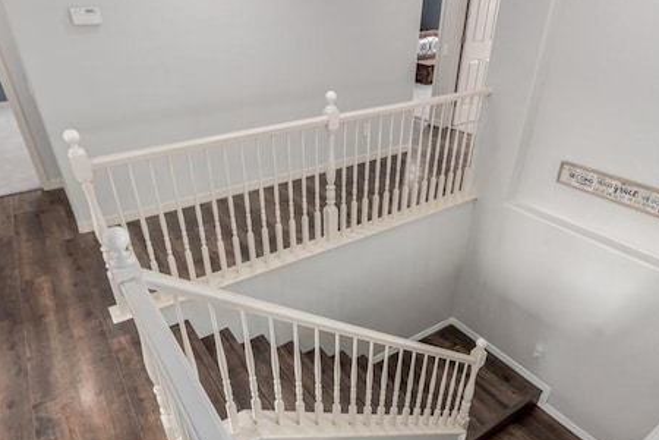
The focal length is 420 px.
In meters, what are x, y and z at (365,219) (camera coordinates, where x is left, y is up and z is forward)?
(-0.28, -0.01, 3.33)

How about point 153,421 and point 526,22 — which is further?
point 526,22

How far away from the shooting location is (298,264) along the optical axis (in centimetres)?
304

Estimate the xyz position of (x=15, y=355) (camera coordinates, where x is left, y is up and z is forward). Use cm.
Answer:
(165, -72, 212)

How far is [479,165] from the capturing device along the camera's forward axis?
3.91 metres

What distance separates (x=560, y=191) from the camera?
3.38 metres

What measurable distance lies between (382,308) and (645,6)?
9.29 ft

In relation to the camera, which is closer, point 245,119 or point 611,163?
point 611,163

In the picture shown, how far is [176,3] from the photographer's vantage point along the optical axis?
10.7ft

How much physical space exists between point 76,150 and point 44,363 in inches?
43.4

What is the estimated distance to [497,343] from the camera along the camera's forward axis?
416 centimetres

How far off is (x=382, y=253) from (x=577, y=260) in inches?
60.4

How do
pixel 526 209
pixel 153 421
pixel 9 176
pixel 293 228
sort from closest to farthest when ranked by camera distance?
pixel 153 421, pixel 293 228, pixel 526 209, pixel 9 176

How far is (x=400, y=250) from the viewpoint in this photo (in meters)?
3.70

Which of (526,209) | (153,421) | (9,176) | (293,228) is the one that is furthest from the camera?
(9,176)

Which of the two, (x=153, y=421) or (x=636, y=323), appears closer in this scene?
(x=153, y=421)

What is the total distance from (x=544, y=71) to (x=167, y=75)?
9.43 ft

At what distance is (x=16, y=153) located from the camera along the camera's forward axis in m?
4.96

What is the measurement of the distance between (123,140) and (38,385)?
1988 millimetres

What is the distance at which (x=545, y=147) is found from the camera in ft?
11.2

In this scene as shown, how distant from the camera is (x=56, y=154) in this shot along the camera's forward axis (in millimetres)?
3109

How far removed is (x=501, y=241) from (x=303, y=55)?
2.53m

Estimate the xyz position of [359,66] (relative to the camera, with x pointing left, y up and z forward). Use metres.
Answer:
(-0.30, 1.54, 4.45)
